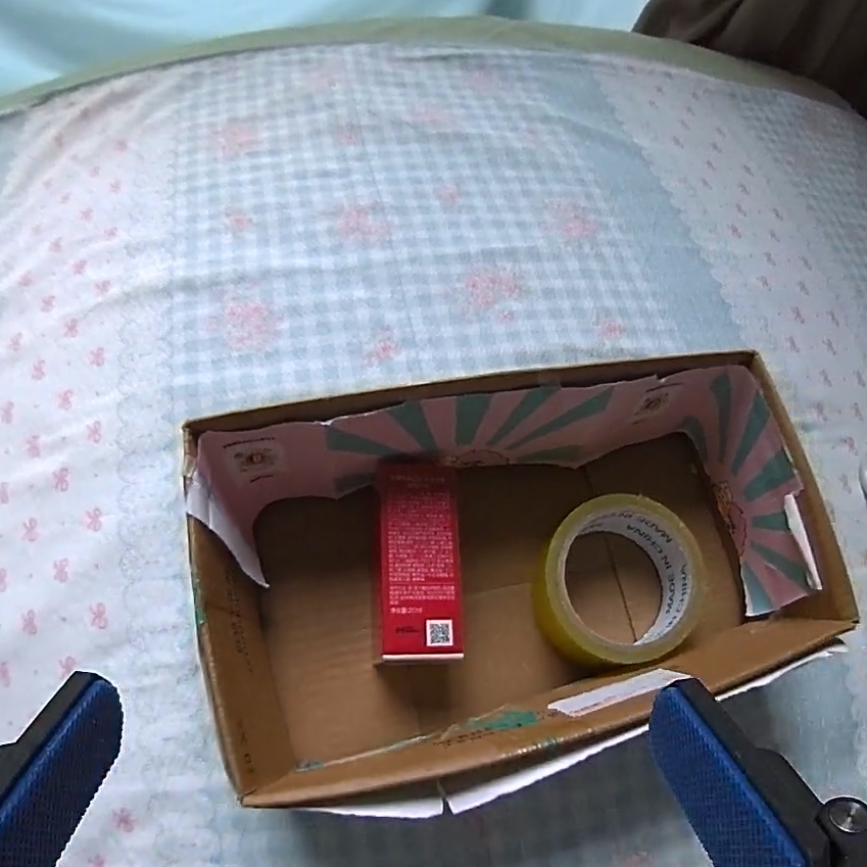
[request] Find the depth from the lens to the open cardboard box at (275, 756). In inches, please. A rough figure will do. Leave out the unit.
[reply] 11
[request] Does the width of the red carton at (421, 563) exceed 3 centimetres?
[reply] yep
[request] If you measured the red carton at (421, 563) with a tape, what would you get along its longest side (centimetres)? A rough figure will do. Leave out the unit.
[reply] 11
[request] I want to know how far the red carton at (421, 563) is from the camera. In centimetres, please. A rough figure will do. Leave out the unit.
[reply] 32
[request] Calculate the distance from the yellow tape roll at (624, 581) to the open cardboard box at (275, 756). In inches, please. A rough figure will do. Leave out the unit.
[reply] 9
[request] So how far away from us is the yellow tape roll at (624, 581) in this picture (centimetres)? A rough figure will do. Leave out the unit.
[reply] 37
